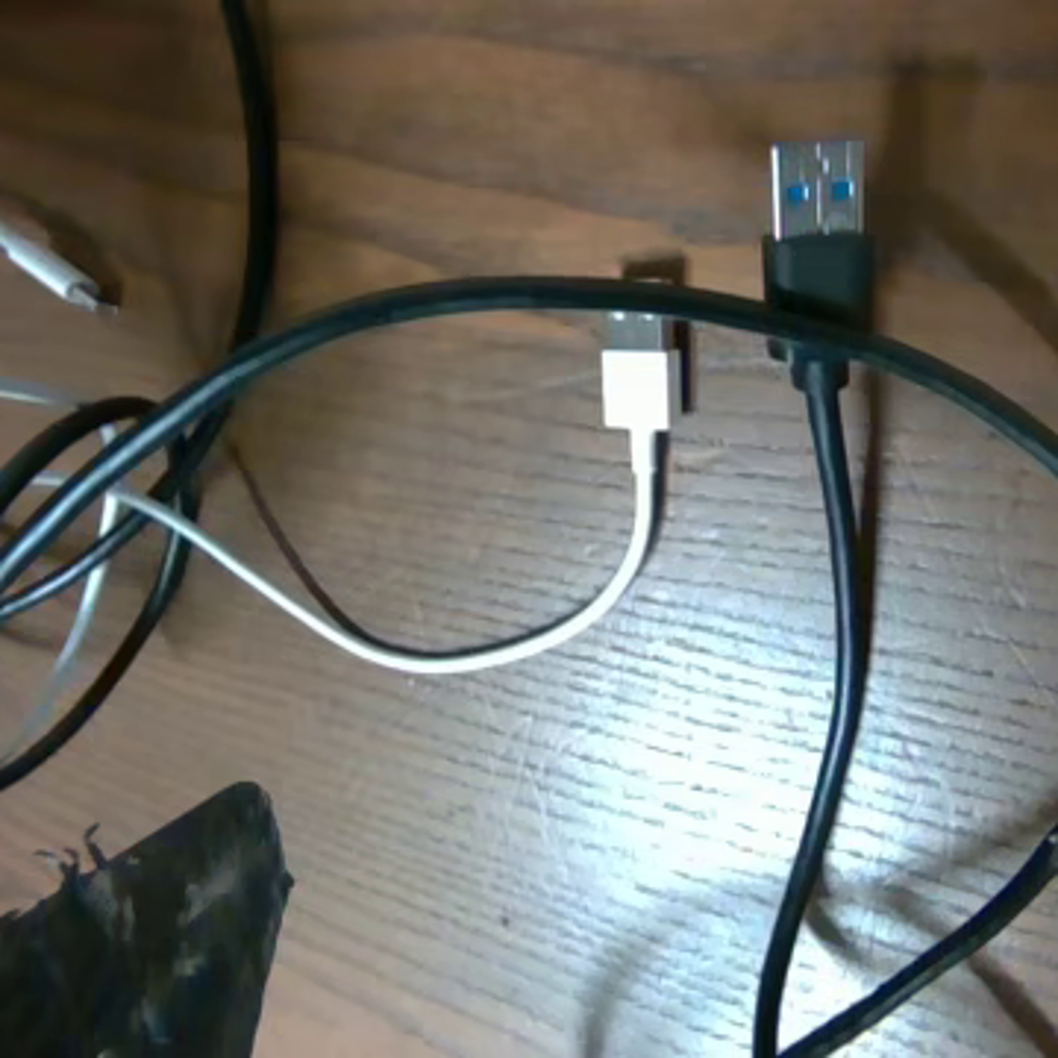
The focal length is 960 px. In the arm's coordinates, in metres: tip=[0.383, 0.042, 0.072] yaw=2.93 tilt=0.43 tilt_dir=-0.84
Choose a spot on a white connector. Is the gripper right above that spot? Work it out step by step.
White connector: pixel (636, 377)
Spot straight below the gripper: (813, 640)
Gap right in the image ≈ -0.030 m
Gap up in the image ≈ 0.047 m
Image right, in the arm's axes = (cos(yaw), sin(yaw)) = (cos(2.93), sin(2.93)) = (-0.978, 0.210)
Image up, in the arm's axes = (-sin(yaw), cos(yaw)) = (-0.210, -0.978)
Move = gap right · image right + gap up · image up = -0.030 · (-0.978, 0.210) + 0.047 · (-0.210, -0.978) = (0.019, -0.052) m
Target = tip + move = (0.383, 0.042) + (0.019, -0.052) = (0.402, -0.010) m
Length of the move = √(0.019² + (-0.052)²) = 0.055 m
Lined up (within 0.02 m)? 0.055 ≥ 0.02, so no
